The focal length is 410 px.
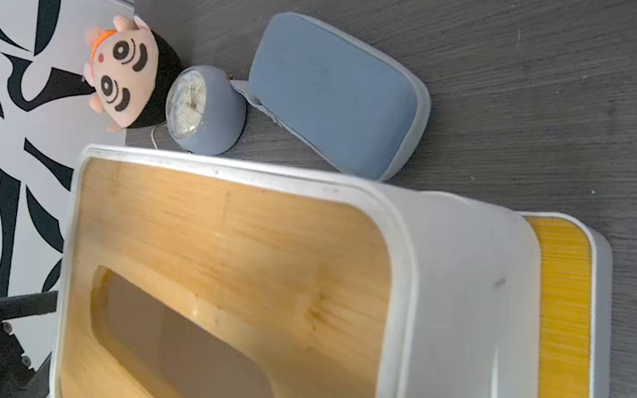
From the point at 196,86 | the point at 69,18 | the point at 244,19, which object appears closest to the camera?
the point at 196,86

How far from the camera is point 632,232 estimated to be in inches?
9.15

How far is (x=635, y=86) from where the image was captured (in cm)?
23.6

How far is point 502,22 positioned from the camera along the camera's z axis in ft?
0.928

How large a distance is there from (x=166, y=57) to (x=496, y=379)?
1.550 ft

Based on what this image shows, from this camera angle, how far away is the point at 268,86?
0.368 meters

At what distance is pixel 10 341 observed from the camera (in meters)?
0.211

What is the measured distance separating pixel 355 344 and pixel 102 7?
0.716 metres

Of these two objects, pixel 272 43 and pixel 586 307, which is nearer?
pixel 586 307

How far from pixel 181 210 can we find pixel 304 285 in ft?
0.184

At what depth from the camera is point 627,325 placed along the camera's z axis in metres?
0.231

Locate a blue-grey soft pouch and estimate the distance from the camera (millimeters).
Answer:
[336,100], 316 millimeters

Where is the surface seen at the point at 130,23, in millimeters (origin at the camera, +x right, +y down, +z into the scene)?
(-232, -200, 492)

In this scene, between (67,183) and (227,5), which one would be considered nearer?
(227,5)

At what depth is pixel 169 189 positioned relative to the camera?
13.5cm

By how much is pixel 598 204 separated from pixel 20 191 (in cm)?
65.0

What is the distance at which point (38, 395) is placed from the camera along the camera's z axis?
20.9 cm

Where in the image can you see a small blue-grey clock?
(198, 109)

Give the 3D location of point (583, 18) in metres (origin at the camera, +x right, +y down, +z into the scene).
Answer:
(0.154, -0.098, 0.254)
